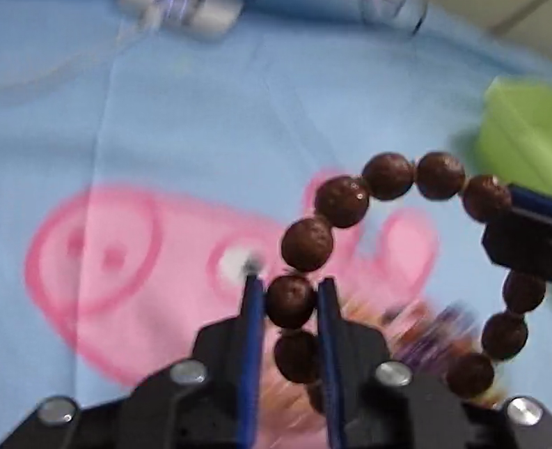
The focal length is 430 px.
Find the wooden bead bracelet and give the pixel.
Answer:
(392, 176)

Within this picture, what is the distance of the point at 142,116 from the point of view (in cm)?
22.8

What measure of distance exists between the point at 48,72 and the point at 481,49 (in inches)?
16.07

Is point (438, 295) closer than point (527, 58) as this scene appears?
Yes

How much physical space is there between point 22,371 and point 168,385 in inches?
3.96

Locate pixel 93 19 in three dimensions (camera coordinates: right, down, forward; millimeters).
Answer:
(-136, -149, 271)

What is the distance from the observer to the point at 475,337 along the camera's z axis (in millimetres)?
197

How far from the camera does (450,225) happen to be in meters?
0.241

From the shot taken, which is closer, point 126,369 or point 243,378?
point 243,378

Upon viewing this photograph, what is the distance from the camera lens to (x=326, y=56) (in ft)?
1.040

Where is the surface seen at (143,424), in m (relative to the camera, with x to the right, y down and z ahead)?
(-0.022, 0.034, 0.064)

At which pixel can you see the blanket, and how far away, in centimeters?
[2, 140], 19.1 centimeters

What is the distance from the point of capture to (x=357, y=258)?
20.9 cm

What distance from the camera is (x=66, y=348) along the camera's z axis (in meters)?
0.147

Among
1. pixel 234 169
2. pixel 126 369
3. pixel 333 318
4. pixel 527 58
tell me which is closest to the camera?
pixel 333 318

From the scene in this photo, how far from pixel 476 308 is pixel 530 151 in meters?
0.129

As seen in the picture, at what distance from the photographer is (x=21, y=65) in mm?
227

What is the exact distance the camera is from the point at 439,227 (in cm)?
23.7
